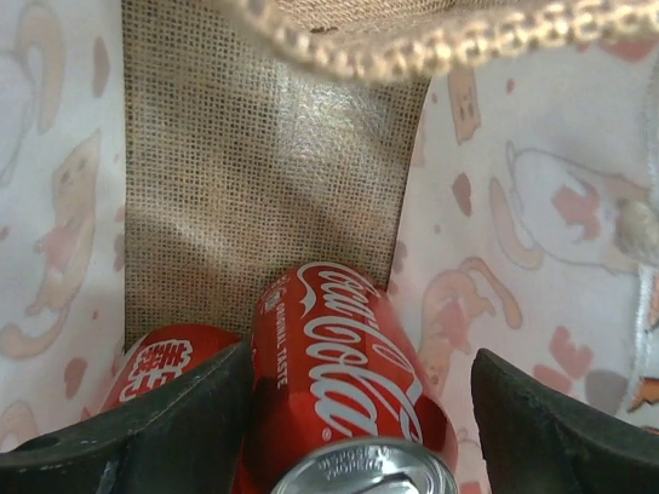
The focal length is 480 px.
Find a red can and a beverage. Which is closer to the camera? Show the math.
Red can: pixel (173, 350), depth ≈ 18.0 cm
Beverage: pixel (351, 454), depth ≈ 11.1 cm
Depths: 11.1 < 18.0
Closer to the camera: beverage
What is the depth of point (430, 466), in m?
0.12
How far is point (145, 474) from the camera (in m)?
0.08
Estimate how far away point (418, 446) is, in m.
0.12
